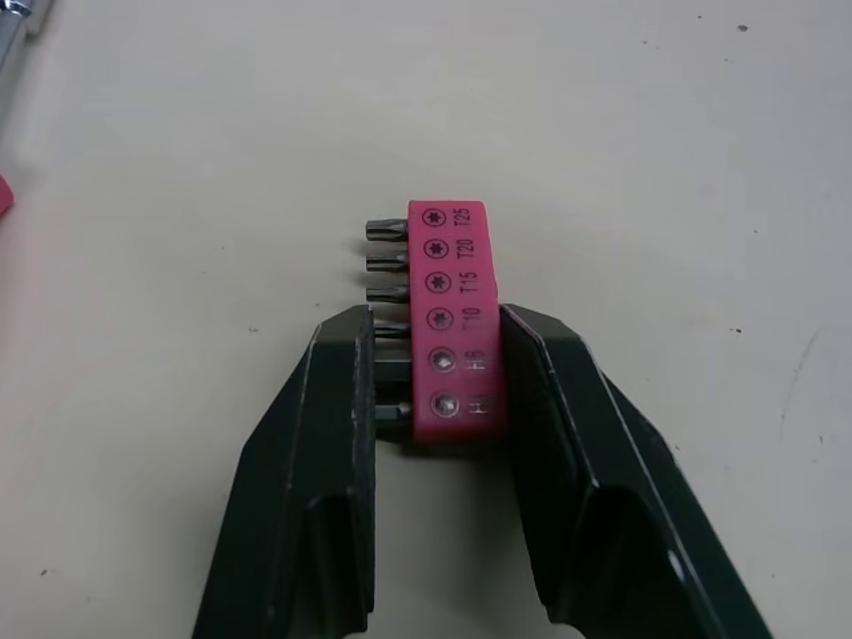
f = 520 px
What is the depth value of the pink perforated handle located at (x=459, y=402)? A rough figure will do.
about 84 millimetres
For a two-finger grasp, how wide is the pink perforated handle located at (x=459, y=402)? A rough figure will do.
about 15 millimetres
